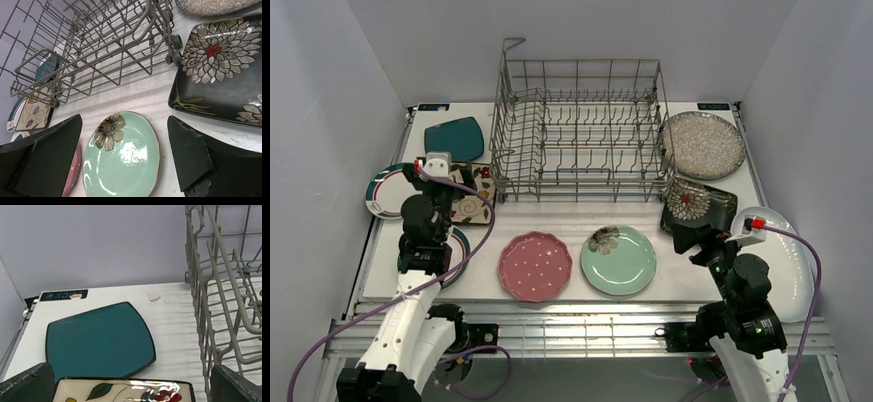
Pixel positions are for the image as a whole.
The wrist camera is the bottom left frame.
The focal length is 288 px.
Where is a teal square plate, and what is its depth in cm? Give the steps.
Location: (100, 341)
Opposite edges: (46, 360), (149, 332)
Size in the image = √((149 − 46)² + (360 − 332)²) = 107 px
Actual size ≈ 18.5 cm
Distance from the camera = focal length × actual size / size in the image = 288 × 18.5 / 107 = 49.8 cm
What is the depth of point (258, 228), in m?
0.56
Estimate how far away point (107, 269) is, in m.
0.64
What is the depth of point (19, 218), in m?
0.55
